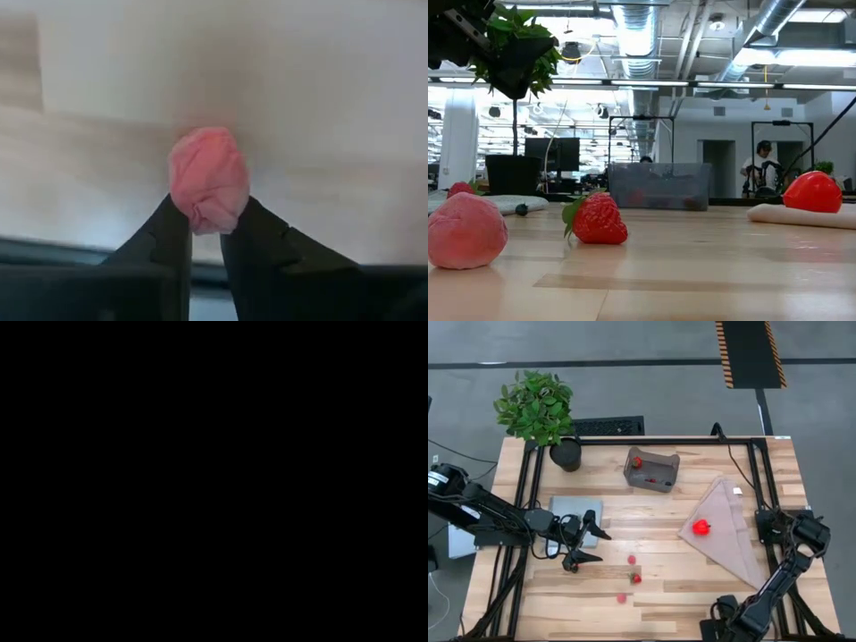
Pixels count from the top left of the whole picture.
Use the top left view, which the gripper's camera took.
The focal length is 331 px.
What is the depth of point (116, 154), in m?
0.108
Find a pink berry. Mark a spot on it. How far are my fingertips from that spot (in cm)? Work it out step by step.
Where the fingertips would meet: pixel (204, 196), depth ≈ 10.9 cm
Pink berry: pixel (208, 178), depth ≈ 8.4 cm
Forward = object depth - fingertip depth = 8.4 - 10.9 = -2.5 cm
Right of the fingertips ≈ -0.2 cm
Down from the fingertips ≈ -0.9 cm
Distance = √(forward² + right² + down²) = √((-2.5)² + (-0.2)² + (-0.9)²) = 2.7 cm
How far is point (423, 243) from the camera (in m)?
0.121
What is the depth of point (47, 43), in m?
0.091
